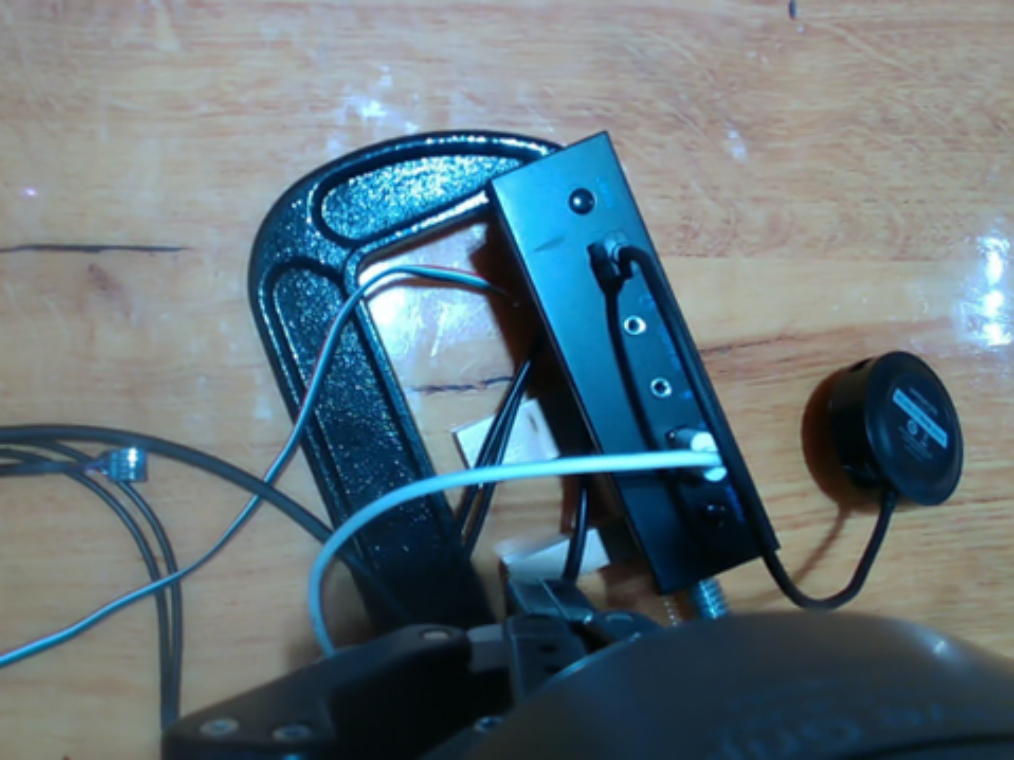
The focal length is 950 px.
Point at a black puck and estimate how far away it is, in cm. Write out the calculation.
Pixel: (894, 413)
Opposite edges: (875, 359), (917, 503)
Apparent size = √((917 - 875)² + (503 - 359)²) = 150 px
Actual size ≈ 5.6 cm
Distance from the camera = focal length × actual size / apparent size = 950 × 5.6 / 150 = 35.5 cm
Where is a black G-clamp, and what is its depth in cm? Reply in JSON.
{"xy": [418, 185], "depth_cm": 38.5}
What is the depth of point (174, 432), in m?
0.392
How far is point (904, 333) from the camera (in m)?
0.398
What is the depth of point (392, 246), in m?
0.389
